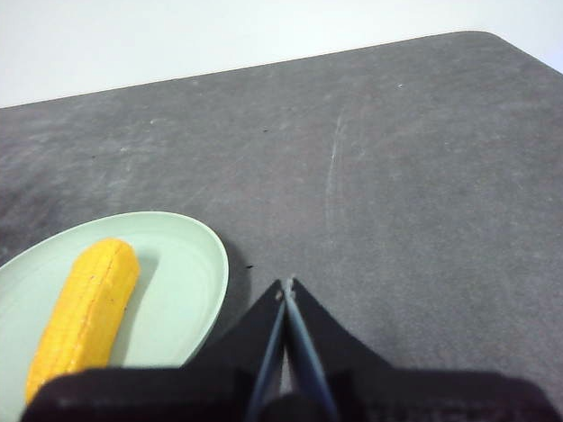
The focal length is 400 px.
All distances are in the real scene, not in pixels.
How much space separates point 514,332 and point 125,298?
0.823 ft

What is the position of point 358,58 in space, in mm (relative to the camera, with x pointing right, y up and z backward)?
(132, 261, -692)

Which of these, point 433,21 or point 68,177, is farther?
point 433,21

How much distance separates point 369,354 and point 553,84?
0.536m

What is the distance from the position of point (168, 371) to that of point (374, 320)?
21.8cm

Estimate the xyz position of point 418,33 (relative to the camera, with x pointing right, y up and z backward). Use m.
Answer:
(0.237, 0.307, -0.703)

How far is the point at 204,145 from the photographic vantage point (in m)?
0.506

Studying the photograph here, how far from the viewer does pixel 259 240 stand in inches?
13.37

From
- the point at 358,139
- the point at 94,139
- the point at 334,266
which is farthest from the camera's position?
the point at 94,139

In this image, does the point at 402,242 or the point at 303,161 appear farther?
the point at 303,161

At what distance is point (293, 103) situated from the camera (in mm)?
574

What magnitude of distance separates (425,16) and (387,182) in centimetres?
45.5

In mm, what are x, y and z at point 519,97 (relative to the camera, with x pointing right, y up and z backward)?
(276, 132, -471)

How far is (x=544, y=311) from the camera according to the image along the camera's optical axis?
0.793 ft

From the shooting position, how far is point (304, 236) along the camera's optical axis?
33.5 centimetres

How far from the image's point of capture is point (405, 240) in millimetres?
310

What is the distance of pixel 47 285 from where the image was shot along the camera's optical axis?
324 mm

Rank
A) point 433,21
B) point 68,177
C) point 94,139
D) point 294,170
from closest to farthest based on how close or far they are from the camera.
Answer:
1. point 294,170
2. point 68,177
3. point 94,139
4. point 433,21

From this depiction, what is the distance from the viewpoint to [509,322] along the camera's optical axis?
0.240 meters

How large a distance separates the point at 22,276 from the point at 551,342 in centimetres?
37.0

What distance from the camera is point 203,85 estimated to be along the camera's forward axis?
71.0 centimetres

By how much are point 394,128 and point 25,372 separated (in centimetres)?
40.6
